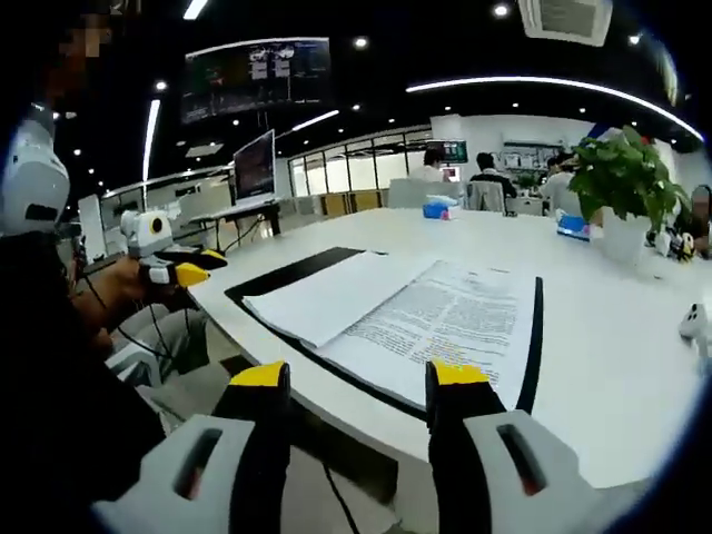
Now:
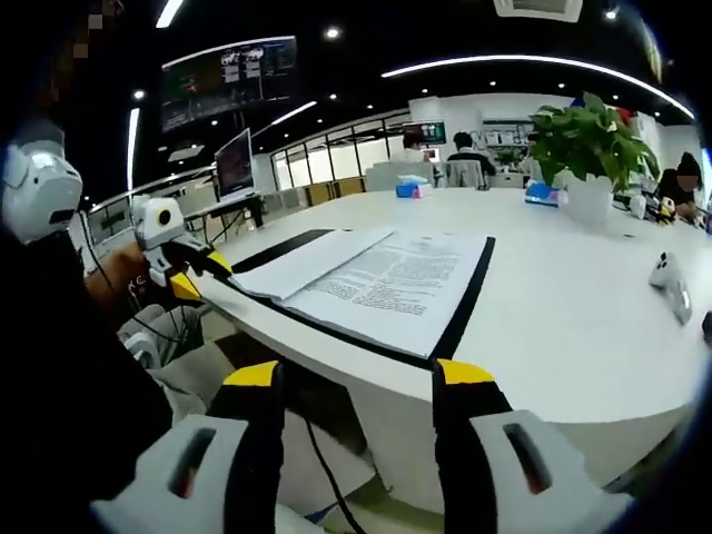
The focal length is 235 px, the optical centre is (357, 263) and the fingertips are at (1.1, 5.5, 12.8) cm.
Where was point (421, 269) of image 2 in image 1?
[480, 318]
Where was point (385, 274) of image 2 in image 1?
[440, 321]
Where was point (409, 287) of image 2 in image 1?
[473, 342]
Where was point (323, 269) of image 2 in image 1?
[364, 308]
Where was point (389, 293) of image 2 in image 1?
[452, 350]
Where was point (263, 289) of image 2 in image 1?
[287, 325]
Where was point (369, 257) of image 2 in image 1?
[416, 294]
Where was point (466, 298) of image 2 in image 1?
[532, 359]
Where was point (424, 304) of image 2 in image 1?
[497, 370]
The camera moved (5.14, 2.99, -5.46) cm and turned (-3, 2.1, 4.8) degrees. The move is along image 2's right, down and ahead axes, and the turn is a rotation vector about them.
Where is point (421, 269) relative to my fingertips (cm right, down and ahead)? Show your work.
Match in image 1: (480, 318)
Lens distortion: too large to triangulate
Depth by eye: about 29.7 cm
Right of the camera: about 8.3 cm
Down from the camera: about 0.8 cm
From the fingertips = (right, down, depth) - fingertips = (8.3, 0.8, 29.7) - (1.1, 5.5, 12.8) = (7.2, -4.7, 16.9) cm
If I closed now, would that point be between the fingertips? no
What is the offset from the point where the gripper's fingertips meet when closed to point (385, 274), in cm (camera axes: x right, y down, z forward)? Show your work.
Match in image 1: (440, 321)
Lens distortion: too large to triangulate
Depth by eye: about 30.3 cm
Right of the camera = (x - centre x) * depth / focal length = (385 - 357) * 30.3 / 235 = 3.6 cm
Down from the camera = (y - centre y) * depth / focal length = (274 - 263) * 30.3 / 235 = 1.4 cm
From the fingertips = (right, down, depth) - fingertips = (3.6, 1.4, 30.3) - (1.1, 5.5, 12.8) = (2.5, -4.1, 17.5) cm
If I closed now, would that point be between the fingertips? no
